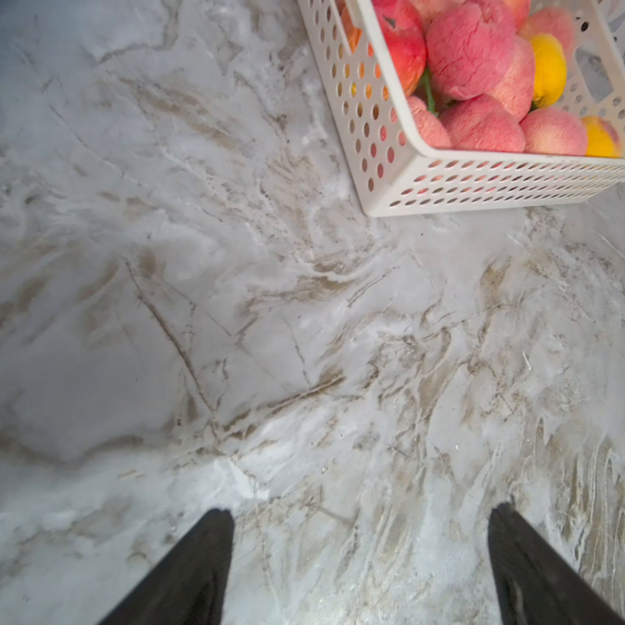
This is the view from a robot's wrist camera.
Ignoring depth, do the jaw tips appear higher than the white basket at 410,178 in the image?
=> no
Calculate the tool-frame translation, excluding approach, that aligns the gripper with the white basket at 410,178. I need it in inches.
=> 1.2 inches right, then 2.6 inches up
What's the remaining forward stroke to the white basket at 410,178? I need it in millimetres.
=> approximately 176 millimetres
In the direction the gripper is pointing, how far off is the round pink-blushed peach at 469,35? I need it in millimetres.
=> approximately 225 millimetres
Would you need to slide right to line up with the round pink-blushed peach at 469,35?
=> yes
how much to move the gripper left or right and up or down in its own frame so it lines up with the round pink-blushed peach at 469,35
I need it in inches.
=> 2.8 inches right, then 5.6 inches up
